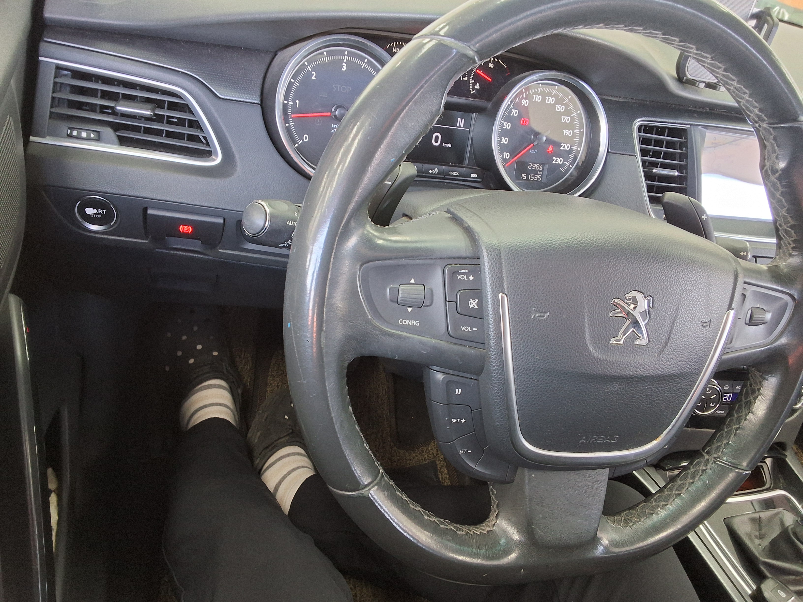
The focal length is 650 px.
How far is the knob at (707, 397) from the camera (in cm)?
74.0
